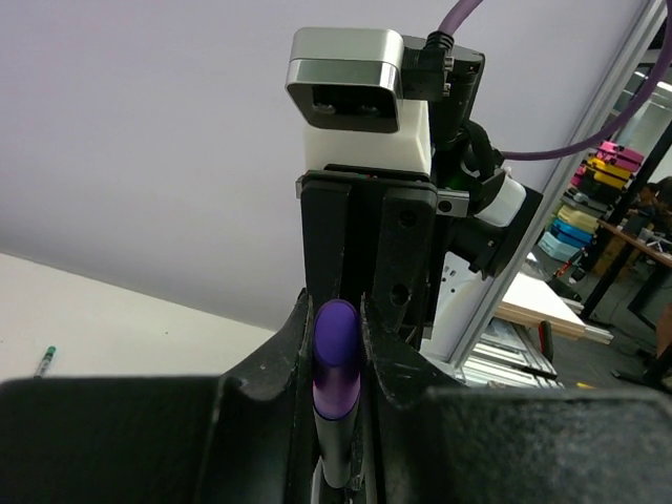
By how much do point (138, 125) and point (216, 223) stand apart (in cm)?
21.3

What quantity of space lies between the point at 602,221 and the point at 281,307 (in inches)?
157.15

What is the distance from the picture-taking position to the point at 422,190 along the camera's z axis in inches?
6.70

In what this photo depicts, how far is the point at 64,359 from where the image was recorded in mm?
579

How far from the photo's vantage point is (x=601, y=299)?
3996 millimetres

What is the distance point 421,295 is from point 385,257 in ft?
0.107

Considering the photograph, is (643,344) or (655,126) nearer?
(643,344)

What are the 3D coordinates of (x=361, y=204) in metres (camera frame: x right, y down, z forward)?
(0.009, -0.022, 0.180)

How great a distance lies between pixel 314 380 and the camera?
5.06 inches

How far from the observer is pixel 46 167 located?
73.4 cm

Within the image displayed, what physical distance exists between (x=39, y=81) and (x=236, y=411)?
85.4 centimetres

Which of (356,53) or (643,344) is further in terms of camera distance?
(643,344)

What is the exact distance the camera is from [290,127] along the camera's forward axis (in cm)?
70.3

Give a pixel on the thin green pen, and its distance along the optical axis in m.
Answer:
[44, 362], 0.558 m

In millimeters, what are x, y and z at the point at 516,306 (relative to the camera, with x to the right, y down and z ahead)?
(466, 140, 1099)

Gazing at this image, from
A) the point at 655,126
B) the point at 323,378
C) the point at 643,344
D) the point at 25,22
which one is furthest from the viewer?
the point at 655,126

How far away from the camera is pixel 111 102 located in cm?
68.8

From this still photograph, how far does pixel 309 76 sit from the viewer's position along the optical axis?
0.143 m
